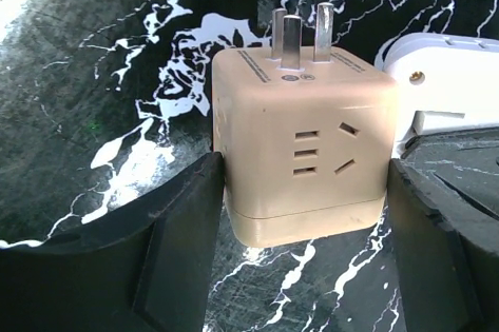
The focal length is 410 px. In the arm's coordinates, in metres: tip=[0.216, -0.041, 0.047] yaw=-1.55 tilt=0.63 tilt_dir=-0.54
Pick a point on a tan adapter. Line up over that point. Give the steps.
Tan adapter: pixel (306, 115)
Going straight down, the gripper lands at: (306, 170)
Offset right in the image ≈ -0.006 m
Offset up in the image ≈ 0.027 m
Image right, in the arm's axes = (cos(yaw), sin(yaw)) = (cos(-1.55), sin(-1.55)) = (0.021, -1.000)
Image up, in the arm's axes = (-sin(yaw), cos(yaw)) = (1.000, 0.021)
Move = offset right × image right + offset up × image up = -0.006 × (0.021, -1.000) + 0.027 × (1.000, 0.021) = (0.027, 0.007) m
Target = tip + move = (0.216, -0.041) + (0.027, 0.007) = (0.243, -0.034) m
Length of the move = √(0.027² + 0.007²) = 0.028 m
Lined up before the move (within 0.02 m)? 0.028 ≥ 0.02, so no
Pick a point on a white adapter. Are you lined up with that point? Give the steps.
White adapter: pixel (461, 83)
Going straight down, the gripper lands at: (306, 170)
Offset right in the image ≈ 0.054 m
Offset up in the image ≈ 0.031 m
Image right, in the arm's axes = (cos(yaw), sin(yaw)) = (cos(-1.55), sin(-1.55)) = (0.021, -1.000)
Image up, in the arm's axes = (-sin(yaw), cos(yaw)) = (1.000, 0.021)
Move = offset right × image right + offset up × image up = 0.054 × (0.021, -1.000) + 0.031 × (1.000, 0.021) = (0.032, -0.053) m
Target = tip + move = (0.216, -0.041) + (0.032, -0.053) = (0.248, -0.094) m
Length of the move = √(0.032² + (-0.053)²) = 0.062 m
Lined up (within 0.02 m)? 0.062 ≥ 0.02, so no
